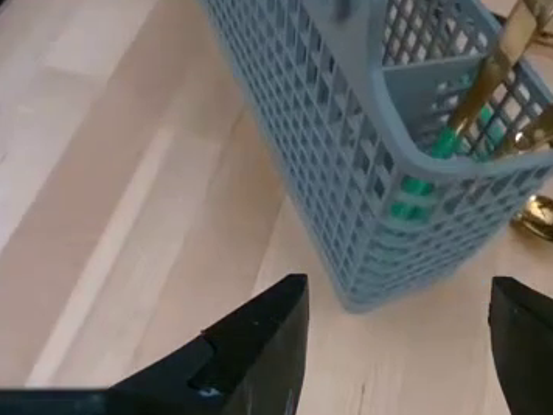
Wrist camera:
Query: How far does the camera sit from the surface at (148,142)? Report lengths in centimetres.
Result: 33.6 centimetres
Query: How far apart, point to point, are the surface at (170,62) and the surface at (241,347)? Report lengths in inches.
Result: 12.9 inches
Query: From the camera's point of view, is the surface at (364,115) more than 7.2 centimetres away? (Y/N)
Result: Y
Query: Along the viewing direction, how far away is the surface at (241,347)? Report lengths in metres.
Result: 0.072 metres
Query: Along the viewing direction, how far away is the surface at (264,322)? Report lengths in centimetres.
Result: 8.1 centimetres
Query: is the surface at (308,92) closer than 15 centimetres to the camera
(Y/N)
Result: N
